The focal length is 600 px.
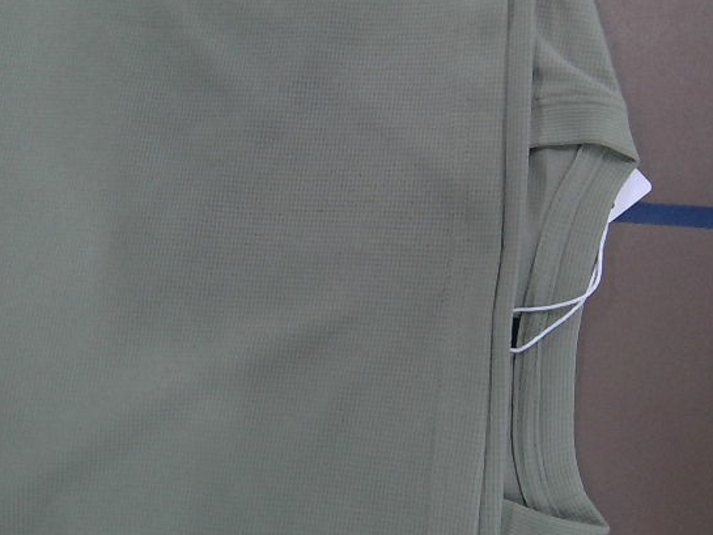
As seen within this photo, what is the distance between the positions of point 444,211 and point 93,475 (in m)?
0.20

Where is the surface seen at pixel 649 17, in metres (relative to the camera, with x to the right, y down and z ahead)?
(0.135, -0.115, 0.282)

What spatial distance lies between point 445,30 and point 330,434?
0.642 ft

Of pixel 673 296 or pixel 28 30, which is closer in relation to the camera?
pixel 673 296

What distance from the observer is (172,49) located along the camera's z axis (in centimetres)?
29.8

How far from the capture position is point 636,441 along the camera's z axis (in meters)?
0.26

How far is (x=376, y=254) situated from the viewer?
278 millimetres

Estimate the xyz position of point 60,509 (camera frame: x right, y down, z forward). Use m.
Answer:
(-0.138, 0.113, 0.278)

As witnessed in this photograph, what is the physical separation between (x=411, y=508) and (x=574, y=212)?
0.494 feet

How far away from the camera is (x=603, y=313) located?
268 mm

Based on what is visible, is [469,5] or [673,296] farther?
[469,5]

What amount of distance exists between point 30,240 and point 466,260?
20.8 cm

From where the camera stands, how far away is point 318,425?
10.75 inches

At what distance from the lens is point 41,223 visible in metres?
0.29

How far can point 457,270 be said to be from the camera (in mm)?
274

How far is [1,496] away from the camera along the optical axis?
11.04 inches

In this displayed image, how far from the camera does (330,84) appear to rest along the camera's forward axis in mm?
289

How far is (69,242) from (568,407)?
0.796ft

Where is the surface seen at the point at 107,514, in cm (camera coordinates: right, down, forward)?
(-11.5, 11.5, 27.7)

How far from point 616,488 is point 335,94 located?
0.22m
